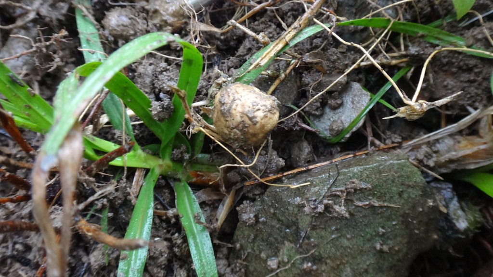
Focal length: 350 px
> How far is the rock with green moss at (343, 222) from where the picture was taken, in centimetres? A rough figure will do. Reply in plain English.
From the viewpoint of this photo, the rock with green moss at (343, 222) is 16 centimetres away.
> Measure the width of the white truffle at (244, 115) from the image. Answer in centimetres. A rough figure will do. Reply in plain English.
The real width of the white truffle at (244, 115) is roughly 3 centimetres.
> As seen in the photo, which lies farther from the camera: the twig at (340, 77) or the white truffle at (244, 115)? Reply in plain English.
For the twig at (340, 77) versus the white truffle at (244, 115), the deeper object is the twig.
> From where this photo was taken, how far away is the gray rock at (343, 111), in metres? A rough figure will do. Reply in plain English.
From the lens, the gray rock at (343, 111) is about 0.19 metres away.
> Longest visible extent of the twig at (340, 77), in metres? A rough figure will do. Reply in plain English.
The true length of the twig at (340, 77), not its pixel size, is 0.08 metres.
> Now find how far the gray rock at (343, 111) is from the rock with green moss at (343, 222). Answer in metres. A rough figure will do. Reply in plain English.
Measured point to point, the rock with green moss at (343, 222) and the gray rock at (343, 111) are 0.06 metres apart.
